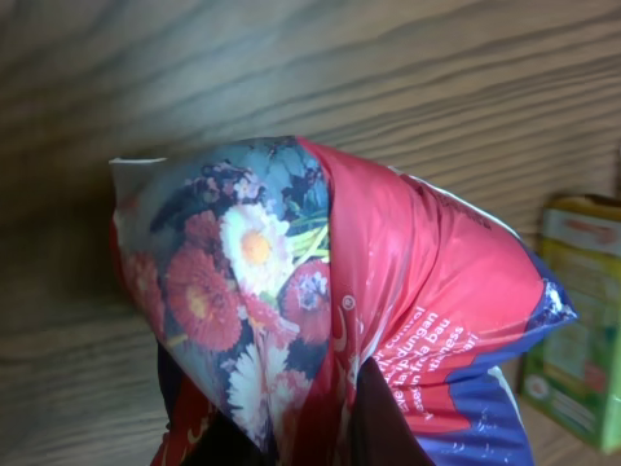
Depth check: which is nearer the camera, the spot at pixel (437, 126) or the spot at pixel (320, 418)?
the spot at pixel (320, 418)
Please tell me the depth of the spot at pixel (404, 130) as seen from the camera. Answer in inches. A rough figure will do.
about 8 inches
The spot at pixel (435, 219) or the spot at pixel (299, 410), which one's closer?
the spot at pixel (299, 410)
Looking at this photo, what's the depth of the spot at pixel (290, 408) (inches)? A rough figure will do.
about 3 inches
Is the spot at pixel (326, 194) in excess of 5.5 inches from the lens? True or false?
false
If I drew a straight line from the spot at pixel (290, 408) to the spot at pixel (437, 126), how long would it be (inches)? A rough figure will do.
about 7 inches
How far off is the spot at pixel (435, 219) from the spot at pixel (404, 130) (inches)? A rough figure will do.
about 5 inches
